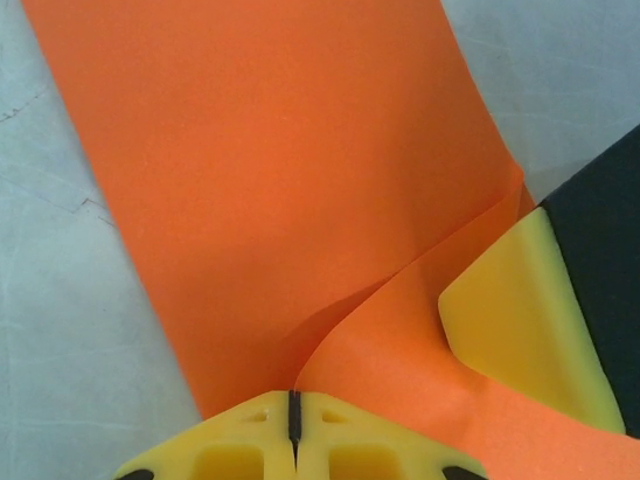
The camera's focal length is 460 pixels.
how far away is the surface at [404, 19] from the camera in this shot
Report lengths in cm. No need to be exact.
about 12 centimetres
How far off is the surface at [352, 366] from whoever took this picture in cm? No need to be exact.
about 10 centimetres
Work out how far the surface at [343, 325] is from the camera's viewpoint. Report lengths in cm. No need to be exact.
about 10 centimetres
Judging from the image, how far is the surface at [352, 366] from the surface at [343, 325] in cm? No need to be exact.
about 1 centimetre
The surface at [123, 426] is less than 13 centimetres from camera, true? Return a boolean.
true
